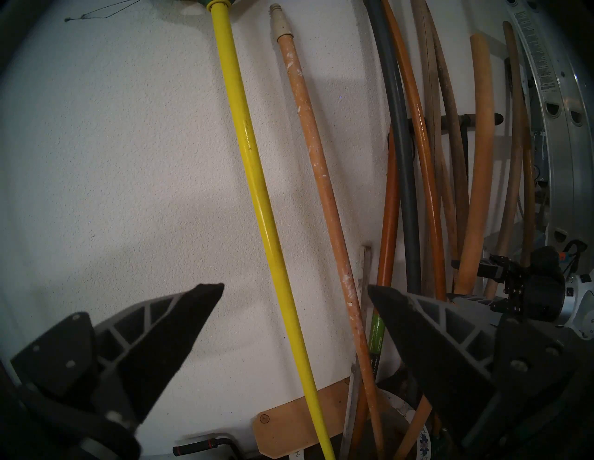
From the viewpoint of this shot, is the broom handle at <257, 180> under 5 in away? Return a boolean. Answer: False
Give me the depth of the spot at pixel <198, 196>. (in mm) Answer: 376 mm
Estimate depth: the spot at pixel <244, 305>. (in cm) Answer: 46.3 cm
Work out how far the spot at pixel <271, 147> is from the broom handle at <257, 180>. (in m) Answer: 0.137 m
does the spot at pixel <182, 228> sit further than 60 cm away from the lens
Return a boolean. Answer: False
